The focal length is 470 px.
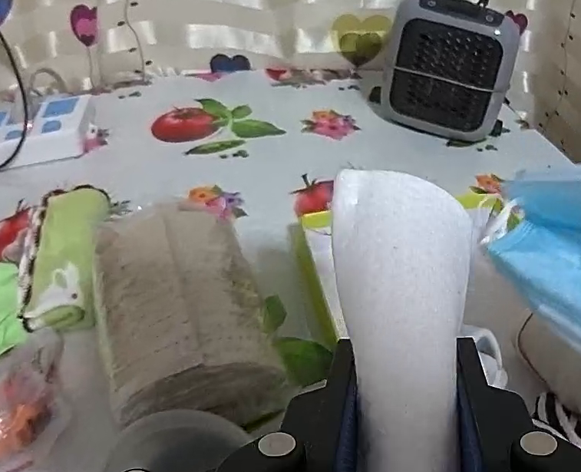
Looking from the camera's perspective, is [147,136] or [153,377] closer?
[153,377]

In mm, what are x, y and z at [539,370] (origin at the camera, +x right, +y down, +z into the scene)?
(121, 69, 205)

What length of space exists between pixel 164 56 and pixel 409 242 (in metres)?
0.409

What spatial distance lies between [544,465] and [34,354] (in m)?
0.224

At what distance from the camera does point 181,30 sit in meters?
0.424

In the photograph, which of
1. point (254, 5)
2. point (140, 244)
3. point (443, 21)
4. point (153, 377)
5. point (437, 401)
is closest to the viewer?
point (437, 401)

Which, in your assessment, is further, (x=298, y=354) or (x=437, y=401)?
(x=298, y=354)

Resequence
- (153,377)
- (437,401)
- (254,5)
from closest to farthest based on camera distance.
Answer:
(437,401)
(153,377)
(254,5)

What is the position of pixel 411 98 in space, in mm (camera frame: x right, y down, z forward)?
(101, -119, 384)

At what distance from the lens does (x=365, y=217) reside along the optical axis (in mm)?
121

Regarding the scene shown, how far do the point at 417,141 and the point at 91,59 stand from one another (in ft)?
1.103

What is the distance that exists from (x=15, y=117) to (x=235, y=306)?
1.029 ft

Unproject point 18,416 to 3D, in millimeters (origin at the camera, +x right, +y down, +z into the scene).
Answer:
(-131, 80, 182)

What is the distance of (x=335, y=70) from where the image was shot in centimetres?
48.9

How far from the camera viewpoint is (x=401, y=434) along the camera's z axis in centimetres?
9.3

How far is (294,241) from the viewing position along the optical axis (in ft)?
0.974

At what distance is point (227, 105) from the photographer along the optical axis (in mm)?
425

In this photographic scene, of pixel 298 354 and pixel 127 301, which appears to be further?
pixel 298 354

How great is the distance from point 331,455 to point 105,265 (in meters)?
0.169

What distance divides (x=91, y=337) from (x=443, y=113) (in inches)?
12.60

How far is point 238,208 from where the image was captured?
31.9 centimetres

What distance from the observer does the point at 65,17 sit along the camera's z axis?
39.5 centimetres

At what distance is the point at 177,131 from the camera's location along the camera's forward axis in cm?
39.1
